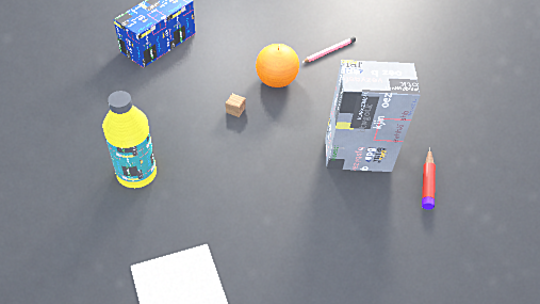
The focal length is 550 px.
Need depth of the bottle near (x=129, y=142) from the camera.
29.2 inches

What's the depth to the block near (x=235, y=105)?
35.7 inches

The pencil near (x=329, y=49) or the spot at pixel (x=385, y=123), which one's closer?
the spot at pixel (x=385, y=123)

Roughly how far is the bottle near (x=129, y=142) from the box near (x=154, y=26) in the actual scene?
11.6 inches

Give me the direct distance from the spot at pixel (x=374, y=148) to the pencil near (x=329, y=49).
11.1 inches

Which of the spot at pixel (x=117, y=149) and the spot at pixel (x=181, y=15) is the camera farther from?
the spot at pixel (x=181, y=15)

